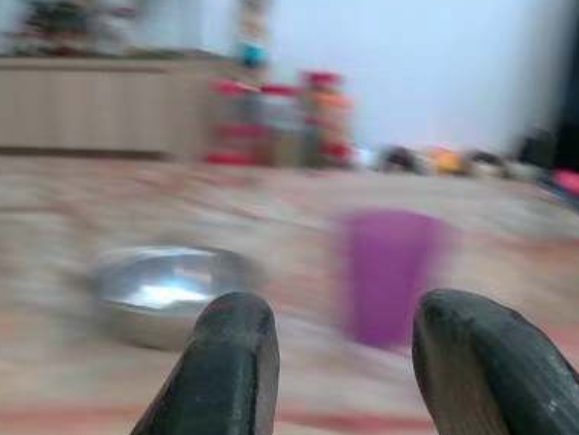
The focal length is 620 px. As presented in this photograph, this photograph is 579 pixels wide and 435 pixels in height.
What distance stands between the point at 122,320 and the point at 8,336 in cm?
9.0

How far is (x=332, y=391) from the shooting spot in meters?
0.36

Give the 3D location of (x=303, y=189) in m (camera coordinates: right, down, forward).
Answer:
(0.019, -0.040, 0.898)

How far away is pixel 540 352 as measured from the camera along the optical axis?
0.235ft

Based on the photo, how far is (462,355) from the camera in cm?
7.7

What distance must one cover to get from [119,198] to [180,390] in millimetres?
807

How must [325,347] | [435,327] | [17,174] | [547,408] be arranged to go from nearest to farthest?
[547,408] < [435,327] < [325,347] < [17,174]

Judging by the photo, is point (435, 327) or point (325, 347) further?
point (325, 347)

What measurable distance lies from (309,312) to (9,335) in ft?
0.70

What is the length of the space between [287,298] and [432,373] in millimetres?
393

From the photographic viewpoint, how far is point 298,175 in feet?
3.19

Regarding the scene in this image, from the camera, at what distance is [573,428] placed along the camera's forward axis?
6.1 centimetres

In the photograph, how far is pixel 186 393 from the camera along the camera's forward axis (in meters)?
0.07

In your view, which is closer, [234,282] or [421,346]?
[421,346]

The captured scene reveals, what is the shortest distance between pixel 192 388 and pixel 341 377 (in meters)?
0.32

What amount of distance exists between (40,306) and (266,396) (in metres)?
0.43

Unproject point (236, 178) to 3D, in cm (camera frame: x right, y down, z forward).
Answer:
(-8.2, -5.8, 94.1)

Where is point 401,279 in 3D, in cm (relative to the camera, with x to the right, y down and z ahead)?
(7.1, 3.9, 38.6)

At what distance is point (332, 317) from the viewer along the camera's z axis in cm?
45.4

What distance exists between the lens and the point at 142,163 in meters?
1.01

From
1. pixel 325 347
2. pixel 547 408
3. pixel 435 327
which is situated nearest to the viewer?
pixel 547 408

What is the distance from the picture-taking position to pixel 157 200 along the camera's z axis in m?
0.84
